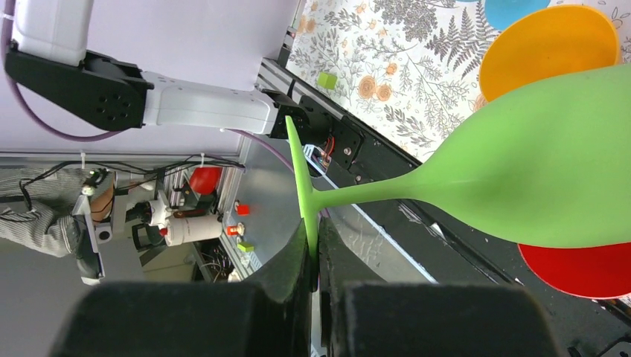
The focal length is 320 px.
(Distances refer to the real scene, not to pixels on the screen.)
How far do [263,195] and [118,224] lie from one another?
15.14 inches

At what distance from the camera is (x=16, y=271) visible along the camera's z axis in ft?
6.376

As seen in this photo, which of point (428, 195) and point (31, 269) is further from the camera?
point (31, 269)

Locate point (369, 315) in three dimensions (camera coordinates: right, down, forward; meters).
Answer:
(0.005, 0.013, 0.032)

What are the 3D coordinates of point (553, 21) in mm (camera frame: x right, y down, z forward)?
(174, -119, 236)

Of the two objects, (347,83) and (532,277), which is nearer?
(532,277)

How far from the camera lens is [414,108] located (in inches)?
19.59

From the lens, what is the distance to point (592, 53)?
0.259m

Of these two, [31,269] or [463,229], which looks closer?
[463,229]

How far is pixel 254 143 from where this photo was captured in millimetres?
868

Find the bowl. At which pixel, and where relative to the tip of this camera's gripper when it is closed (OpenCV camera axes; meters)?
[554, 48], offset (0.201, -0.131, 0.120)

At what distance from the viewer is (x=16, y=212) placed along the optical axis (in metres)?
0.733

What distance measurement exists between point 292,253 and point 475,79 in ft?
1.394

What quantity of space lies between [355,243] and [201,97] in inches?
14.22

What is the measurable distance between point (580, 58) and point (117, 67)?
485mm

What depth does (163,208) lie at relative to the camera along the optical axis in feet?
4.318

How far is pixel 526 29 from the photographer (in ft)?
0.807

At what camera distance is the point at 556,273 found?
231mm
